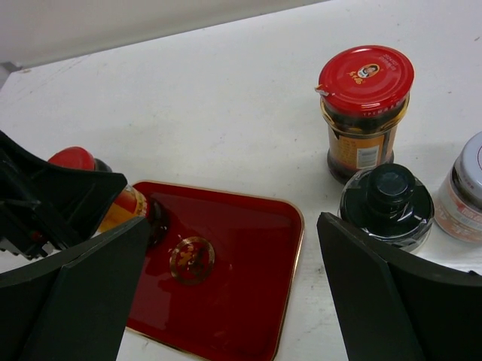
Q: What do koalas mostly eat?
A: Eucalyptus leaves
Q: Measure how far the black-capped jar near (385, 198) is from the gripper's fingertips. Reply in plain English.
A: Roughly 8.8cm.
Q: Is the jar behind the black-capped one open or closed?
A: It's closed, with its lid on.
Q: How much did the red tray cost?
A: The photo doesn't show what the tray cost, so I can't tell.
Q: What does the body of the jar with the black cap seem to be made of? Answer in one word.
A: Glass
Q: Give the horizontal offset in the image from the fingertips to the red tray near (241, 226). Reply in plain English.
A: From here, 0.5cm right.
